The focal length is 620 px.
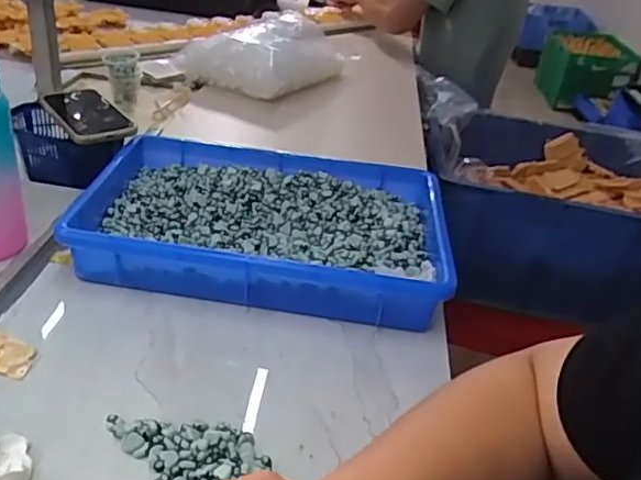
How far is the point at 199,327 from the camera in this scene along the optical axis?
553 mm

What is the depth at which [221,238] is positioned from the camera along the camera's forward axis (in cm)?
67.0

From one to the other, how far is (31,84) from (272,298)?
0.718m

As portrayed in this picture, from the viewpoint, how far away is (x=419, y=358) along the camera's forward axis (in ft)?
1.846

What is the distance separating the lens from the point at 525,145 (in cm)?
138.4

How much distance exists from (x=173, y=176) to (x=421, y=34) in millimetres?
983

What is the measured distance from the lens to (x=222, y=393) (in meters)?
0.488

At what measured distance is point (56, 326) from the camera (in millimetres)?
529

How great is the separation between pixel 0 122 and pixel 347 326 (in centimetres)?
37.4

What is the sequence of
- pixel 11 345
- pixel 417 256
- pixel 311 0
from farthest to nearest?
pixel 311 0 > pixel 417 256 > pixel 11 345

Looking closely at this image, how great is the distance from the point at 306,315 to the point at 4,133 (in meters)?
0.331

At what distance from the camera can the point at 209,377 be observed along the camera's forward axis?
1.652ft

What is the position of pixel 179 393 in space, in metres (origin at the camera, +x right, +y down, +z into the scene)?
(-0.111, 0.121, 0.482)

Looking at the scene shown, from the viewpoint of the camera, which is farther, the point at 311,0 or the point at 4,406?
the point at 311,0

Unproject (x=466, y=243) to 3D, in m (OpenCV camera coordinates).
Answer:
(0.251, 0.005, 1.100)

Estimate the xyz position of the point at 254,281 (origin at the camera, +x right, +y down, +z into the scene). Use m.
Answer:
(-0.062, 0.039, 0.572)

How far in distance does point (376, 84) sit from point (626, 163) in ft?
1.891

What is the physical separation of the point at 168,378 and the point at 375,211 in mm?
307

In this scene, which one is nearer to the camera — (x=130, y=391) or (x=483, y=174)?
(x=130, y=391)

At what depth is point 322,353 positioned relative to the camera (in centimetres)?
55.2

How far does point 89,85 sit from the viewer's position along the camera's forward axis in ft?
3.711

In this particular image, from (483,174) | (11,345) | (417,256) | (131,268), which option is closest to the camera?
(11,345)

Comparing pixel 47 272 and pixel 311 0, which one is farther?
pixel 311 0
